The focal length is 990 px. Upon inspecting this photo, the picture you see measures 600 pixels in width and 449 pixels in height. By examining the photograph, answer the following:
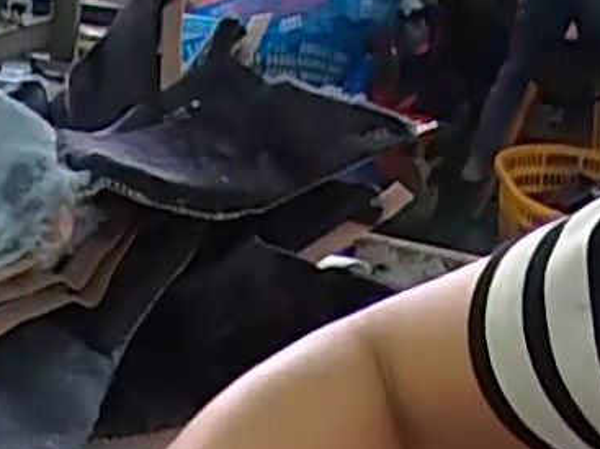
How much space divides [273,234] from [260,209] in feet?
0.059

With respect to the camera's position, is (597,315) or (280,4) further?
(280,4)

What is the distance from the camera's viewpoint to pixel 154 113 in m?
0.654

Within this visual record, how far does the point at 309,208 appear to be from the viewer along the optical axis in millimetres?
646

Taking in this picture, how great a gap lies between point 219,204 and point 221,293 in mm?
53

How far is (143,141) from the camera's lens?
0.593m

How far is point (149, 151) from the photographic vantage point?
1.915 ft

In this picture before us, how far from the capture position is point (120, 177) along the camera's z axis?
0.525m

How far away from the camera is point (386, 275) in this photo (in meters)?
0.746

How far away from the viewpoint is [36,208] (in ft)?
1.581

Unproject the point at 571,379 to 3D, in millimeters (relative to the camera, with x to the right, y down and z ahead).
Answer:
(79, 45, 295)

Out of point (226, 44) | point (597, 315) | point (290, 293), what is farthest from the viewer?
point (226, 44)

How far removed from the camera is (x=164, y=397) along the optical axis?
55.0 cm

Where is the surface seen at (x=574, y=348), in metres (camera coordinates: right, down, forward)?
(0.079, 0.036, 0.292)

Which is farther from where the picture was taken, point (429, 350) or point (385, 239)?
point (385, 239)

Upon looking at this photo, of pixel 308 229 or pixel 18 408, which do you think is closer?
pixel 18 408

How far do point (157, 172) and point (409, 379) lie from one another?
26.4cm

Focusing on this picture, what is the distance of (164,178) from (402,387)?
262 millimetres

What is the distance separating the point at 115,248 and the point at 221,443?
27.5cm

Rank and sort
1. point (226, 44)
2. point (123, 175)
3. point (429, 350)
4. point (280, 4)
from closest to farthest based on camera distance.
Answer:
1. point (429, 350)
2. point (123, 175)
3. point (226, 44)
4. point (280, 4)

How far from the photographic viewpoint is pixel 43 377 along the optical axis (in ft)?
1.666

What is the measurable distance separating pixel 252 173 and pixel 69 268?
0.472 ft

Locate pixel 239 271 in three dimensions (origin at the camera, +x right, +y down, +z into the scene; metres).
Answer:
(-0.037, 0.029, 0.607)
